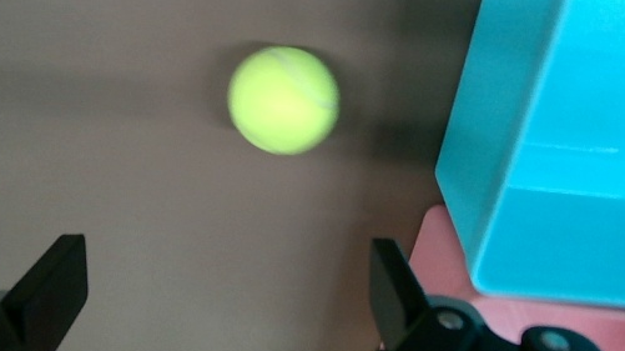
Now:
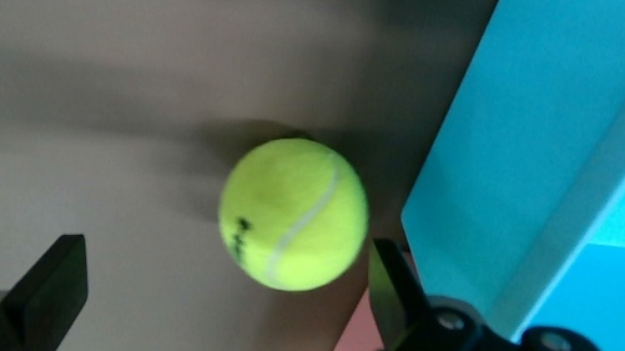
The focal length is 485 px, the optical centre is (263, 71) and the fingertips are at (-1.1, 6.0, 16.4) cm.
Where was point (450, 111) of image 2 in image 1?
[457, 97]
